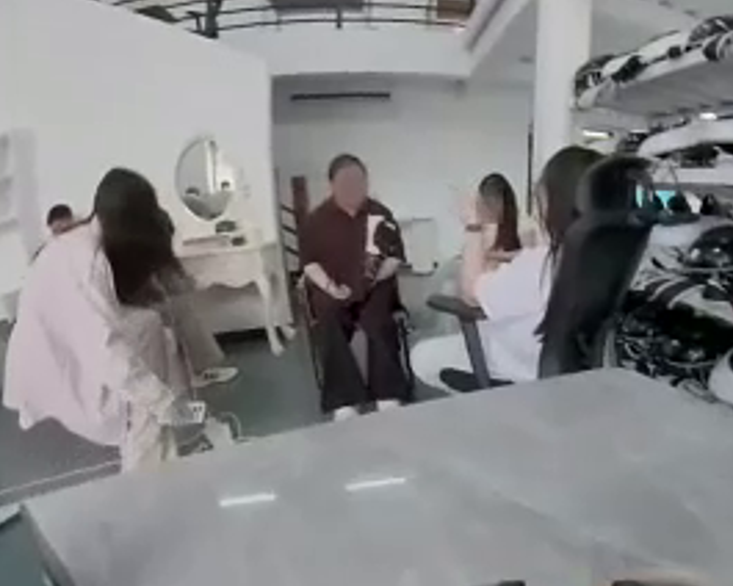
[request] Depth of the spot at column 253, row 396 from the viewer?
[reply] 261.6 centimetres
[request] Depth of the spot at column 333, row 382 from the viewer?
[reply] 217.4 centimetres
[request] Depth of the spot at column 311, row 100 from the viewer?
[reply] 525.2 centimetres
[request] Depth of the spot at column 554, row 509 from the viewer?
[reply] 34.1 centimetres
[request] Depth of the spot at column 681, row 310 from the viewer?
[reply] 143.3 centimetres
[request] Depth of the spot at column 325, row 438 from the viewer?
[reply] 56.9 centimetres
